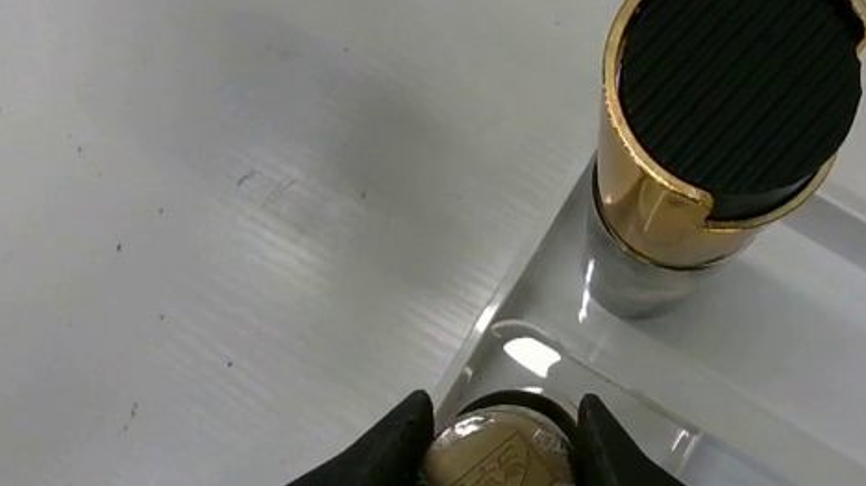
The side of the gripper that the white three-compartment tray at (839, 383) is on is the right.
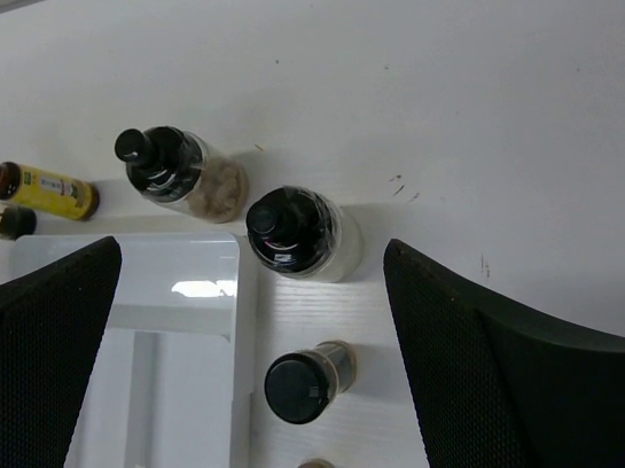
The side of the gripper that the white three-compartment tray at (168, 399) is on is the left.
